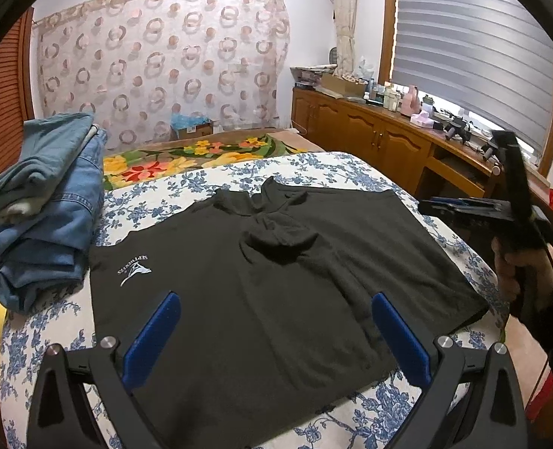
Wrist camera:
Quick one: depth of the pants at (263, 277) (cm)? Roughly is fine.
22 cm.

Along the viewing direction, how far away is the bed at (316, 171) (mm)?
Approximately 412 mm.

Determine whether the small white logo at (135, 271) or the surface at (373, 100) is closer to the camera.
The small white logo at (135, 271) is in front.

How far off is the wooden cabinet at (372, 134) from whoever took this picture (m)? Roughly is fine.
Roughly 1.37 m from the viewpoint.

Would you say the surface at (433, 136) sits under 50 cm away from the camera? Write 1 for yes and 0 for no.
0

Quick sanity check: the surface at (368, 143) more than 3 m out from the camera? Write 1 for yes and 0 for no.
0

